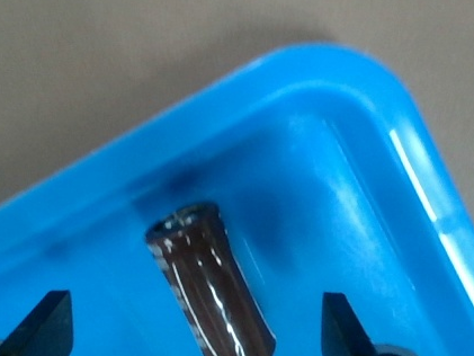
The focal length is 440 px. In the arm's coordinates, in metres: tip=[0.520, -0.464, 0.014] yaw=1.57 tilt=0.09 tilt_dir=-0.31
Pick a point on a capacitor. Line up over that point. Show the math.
Capacitor: pixel (211, 288)
Going straight down, the gripper lands at: (196, 317)
Gap right in the picture ≈ 0.006 m
Gap up in the picture ≈ 0.016 m
Picture right, in the arm's axes = (cos(yaw), sin(yaw)) = (cos(1.57), sin(1.57)) = (0.001, 1.000)
Picture up, in the arm's axes = (-sin(yaw), cos(yaw)) = (-1.000, 0.001)
Move = gap right × picture right + gap up × picture up = 0.006 × (0.001, 1.000) + 0.016 × (-1.000, 0.001) = (-0.016, 0.006) m
New position = tip + move = (0.520, -0.464) + (-0.016, 0.006) = (0.504, -0.458) m
Distance to move = √((-0.016)² + 0.006²) = 0.017 m
Lined up before moving (within 0.02 m)? 0.017 < 0.02, so yes
